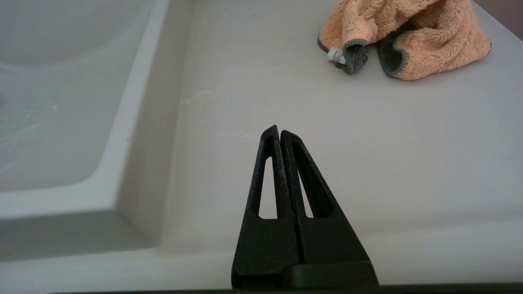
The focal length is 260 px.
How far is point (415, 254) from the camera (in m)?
0.171
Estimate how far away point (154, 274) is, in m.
0.178
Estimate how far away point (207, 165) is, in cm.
22.3
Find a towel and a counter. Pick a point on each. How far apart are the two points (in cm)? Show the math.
Towel: pixel (408, 37), depth ≈ 24.8 cm
Counter: pixel (306, 101), depth ≈ 25.5 cm
Gap across the image ≈ 11.4 cm
Depth gap = 25.5 - 24.8 = 0.7 cm
Distance = √(gap across the image² + depth gap²) = √(11.4² + 0.7²) = 11.4 cm
